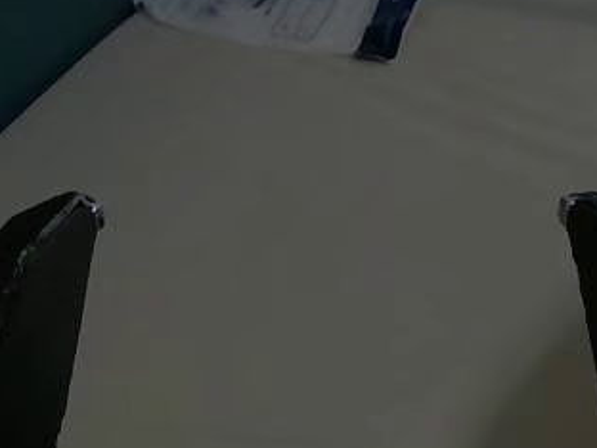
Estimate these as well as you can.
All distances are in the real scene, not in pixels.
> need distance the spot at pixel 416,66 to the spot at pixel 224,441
0.453 m.
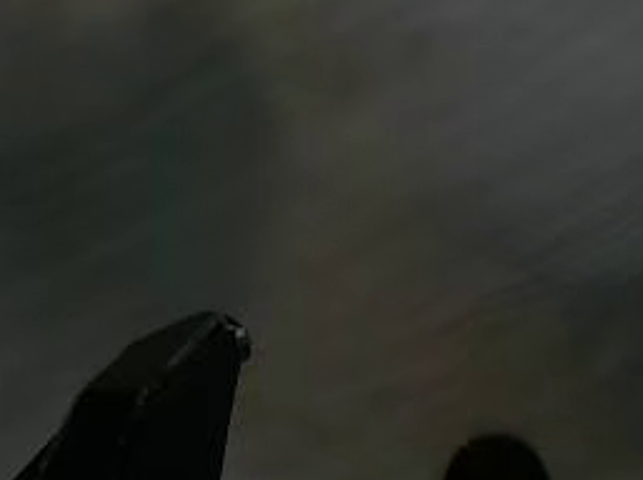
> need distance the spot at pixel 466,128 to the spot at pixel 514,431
0.188 m.
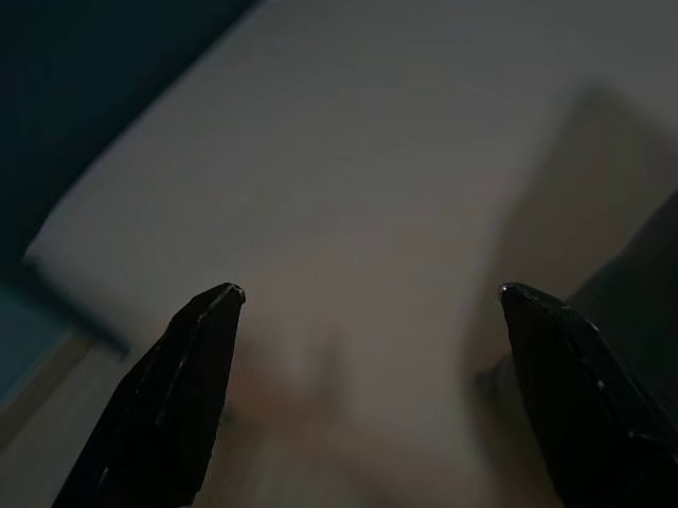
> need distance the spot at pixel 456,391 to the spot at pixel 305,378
0.104 m.
